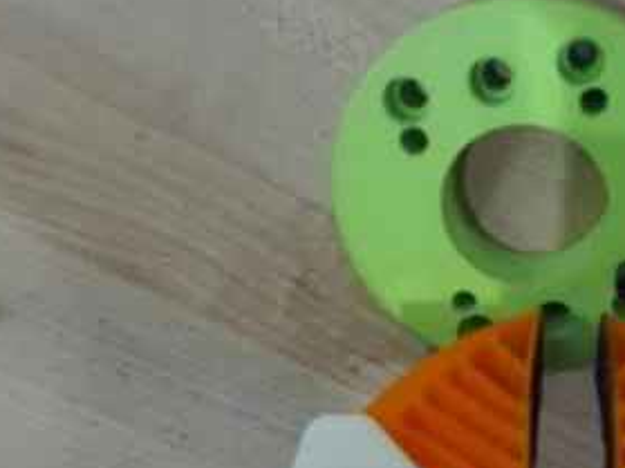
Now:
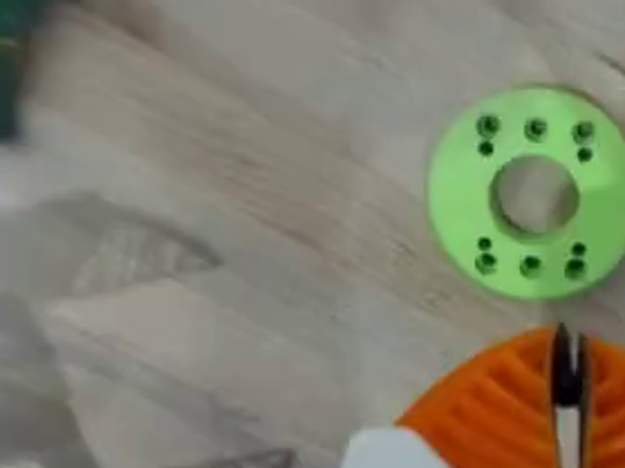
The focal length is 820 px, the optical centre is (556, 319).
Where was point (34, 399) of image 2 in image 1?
out of view
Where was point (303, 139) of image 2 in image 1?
[107, 105]
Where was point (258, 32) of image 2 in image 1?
out of view
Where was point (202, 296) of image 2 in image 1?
out of view
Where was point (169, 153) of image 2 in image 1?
out of view
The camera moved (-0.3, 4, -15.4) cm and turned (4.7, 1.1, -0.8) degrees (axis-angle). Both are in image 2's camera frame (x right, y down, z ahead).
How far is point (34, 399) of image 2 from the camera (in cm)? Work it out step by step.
Same point in image 1: out of view, so can't triangulate
Depth by eye ≈ 40.7 cm
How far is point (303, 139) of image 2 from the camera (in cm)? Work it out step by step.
Same point in image 1: (107, 105)
Lens distortion: small
Corrected for the turn = (107, 105) rotated by (-4.7, -1.1, 0.8) degrees = (97, 167)
Shift in x = 97 - 303 = -206 px
Pixels from centre = 97 - 556 = -459 px
Depth = (focal length × move right - pixels from centre × move ahead) / shift = (820 × (-0.3) - (-459) × (-15.4)) / (-206) = (-246 - 7068.6) / (-206) = -7314.6 / (-206) = 35.5 cm
